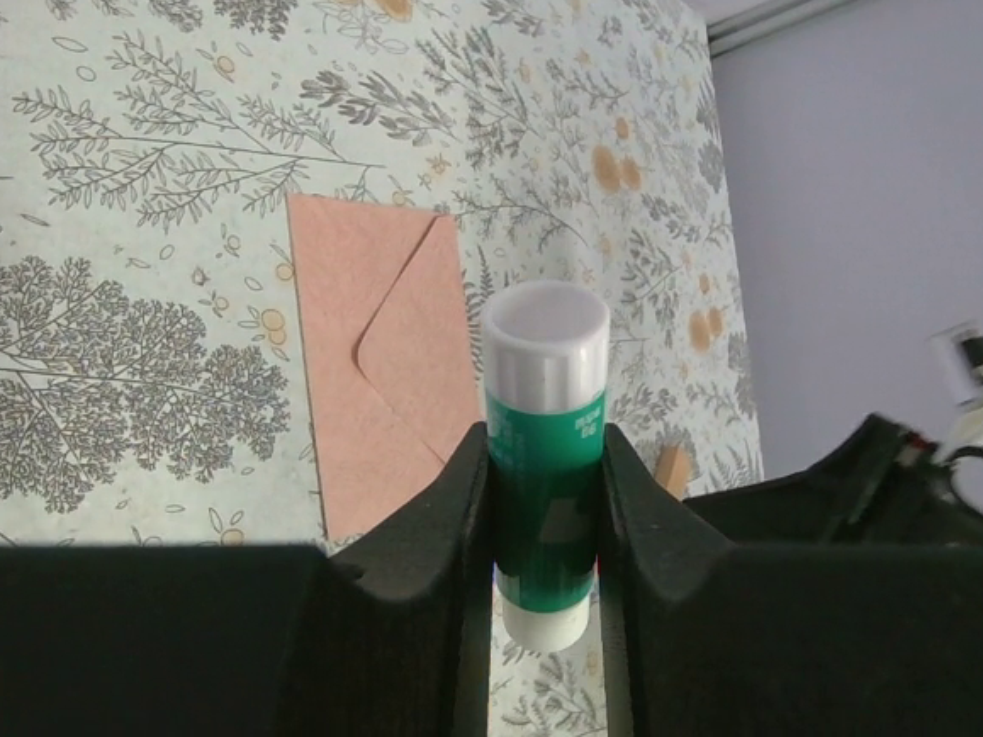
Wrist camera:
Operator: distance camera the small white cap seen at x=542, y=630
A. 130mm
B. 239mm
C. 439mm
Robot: A.
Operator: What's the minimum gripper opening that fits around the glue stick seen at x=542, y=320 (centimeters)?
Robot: 1.6cm.
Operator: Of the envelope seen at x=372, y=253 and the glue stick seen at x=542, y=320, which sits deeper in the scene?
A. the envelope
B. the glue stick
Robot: A.
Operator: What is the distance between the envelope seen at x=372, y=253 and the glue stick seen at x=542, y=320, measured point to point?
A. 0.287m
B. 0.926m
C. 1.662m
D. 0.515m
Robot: A.
